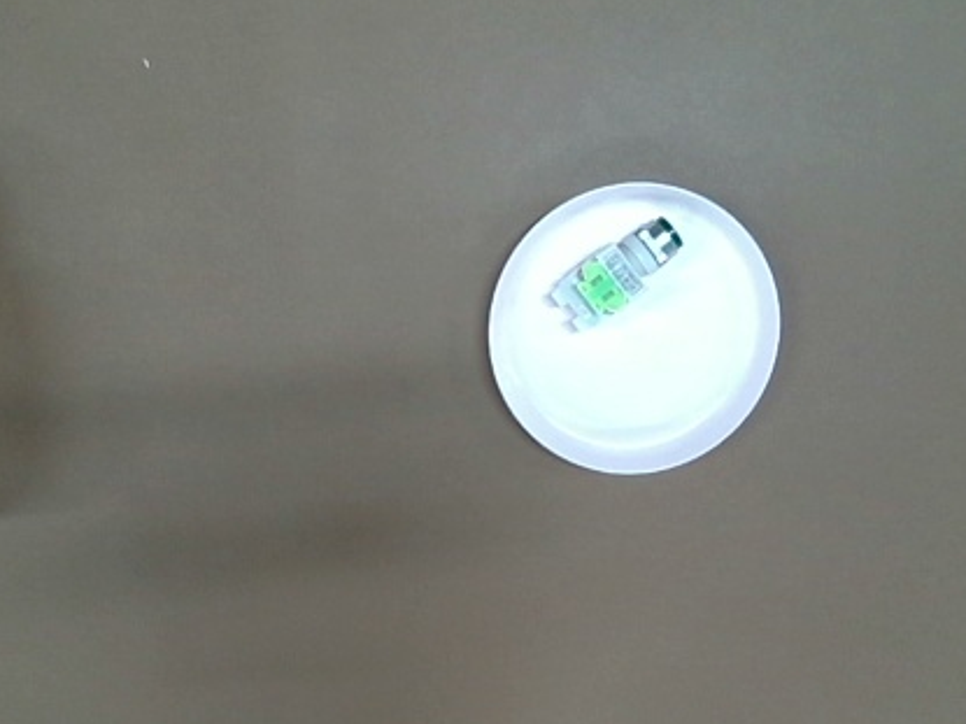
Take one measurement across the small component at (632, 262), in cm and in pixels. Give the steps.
Physical size ≈ 8.0 cm
Edge pixels: (567, 311), (674, 231)
Size in the image = √((674 − 567)² + (311 − 231)²) = 134 px
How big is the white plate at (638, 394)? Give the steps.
Physical size ≈ 18.3 cm
Edge pixels: (530, 432), (737, 225)
Size in the image = √((737 − 530)² + (432 − 225)²) = 293 px
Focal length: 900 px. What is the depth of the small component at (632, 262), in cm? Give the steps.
Distance from the camera = focal length × physical size ÷ size in the image = 900 × 8.0 ÷ 134 = 53.7 cm
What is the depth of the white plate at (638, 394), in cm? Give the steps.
Distance from the camera = focal length × physical size ÷ size in the image = 900 × 18.3 ÷ 293 = 56.2 cm
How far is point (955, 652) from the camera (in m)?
0.639
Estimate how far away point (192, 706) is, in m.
0.654
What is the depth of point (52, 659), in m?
0.646
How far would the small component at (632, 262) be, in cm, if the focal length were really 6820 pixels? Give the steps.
Distance from the camera = focal length × physical size ÷ size in the image = 6820 × 8.0 ÷ 134 = 407.2 cm
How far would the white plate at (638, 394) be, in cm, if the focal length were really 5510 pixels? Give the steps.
Distance from the camera = focal length × physical size ÷ size in the image = 5510 × 18.3 ÷ 293 = 344.1 cm
